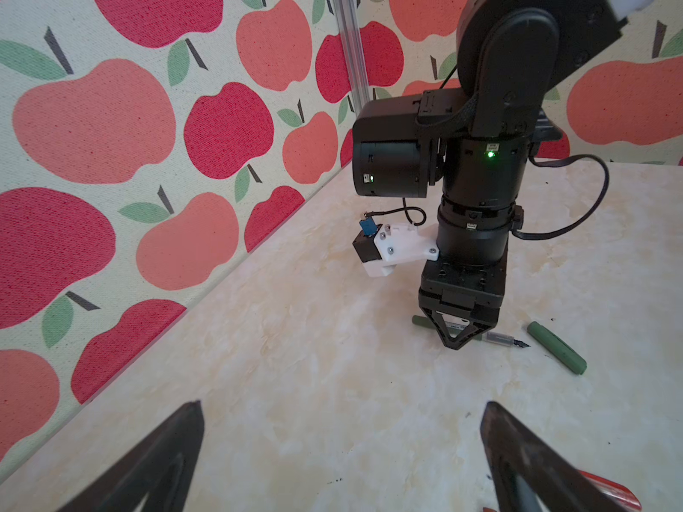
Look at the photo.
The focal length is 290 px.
Input: Could you estimate how far the green cap near x=557, y=347 is from the camera?
Output: 11.4 inches
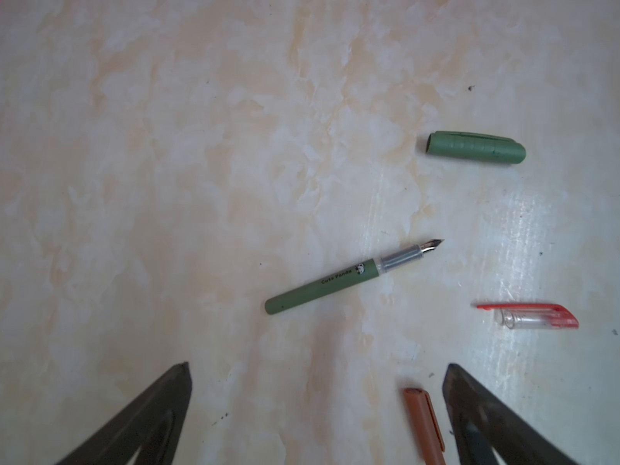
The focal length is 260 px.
Input: Could you estimate how far the green cap near x=476, y=147 is from the camera?
Output: 6.7 inches
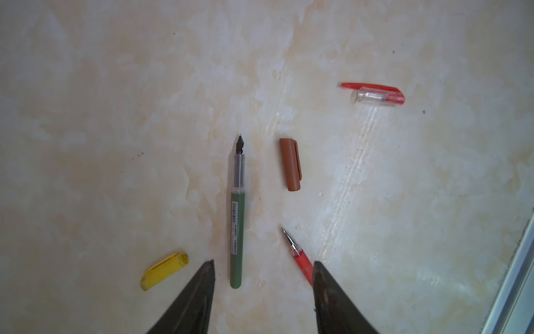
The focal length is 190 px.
Input: Could you estimate how far the red pen near x=299, y=255 is from the camera?
Output: 6.4 inches
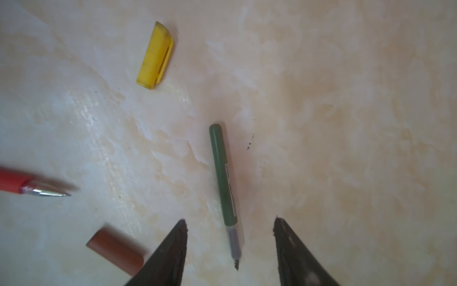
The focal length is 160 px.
Input: Could you estimate how far the dark green pen near x=222, y=173 is from the camera?
Output: 5.2 inches
